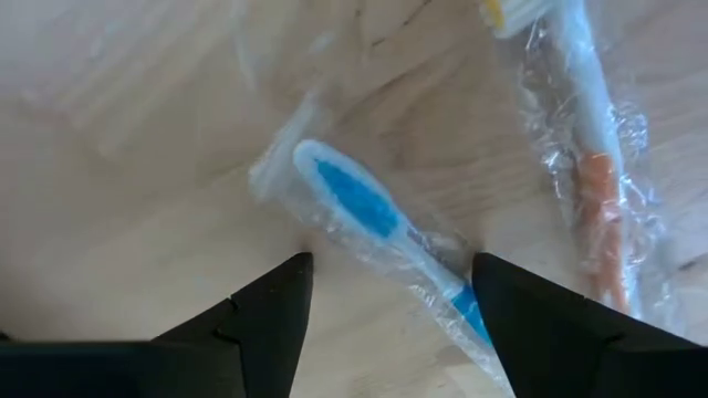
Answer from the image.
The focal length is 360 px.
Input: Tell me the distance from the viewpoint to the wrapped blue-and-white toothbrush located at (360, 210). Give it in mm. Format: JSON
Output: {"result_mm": 104}
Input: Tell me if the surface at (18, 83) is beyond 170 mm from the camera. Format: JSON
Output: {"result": false}
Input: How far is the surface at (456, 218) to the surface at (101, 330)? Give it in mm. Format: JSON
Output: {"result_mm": 134}
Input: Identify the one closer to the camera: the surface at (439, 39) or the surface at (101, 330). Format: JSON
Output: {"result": "surface at (439, 39)"}
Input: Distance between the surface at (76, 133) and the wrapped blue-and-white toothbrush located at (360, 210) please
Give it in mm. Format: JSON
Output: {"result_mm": 78}
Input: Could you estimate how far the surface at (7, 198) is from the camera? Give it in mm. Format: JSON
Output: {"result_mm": 103}
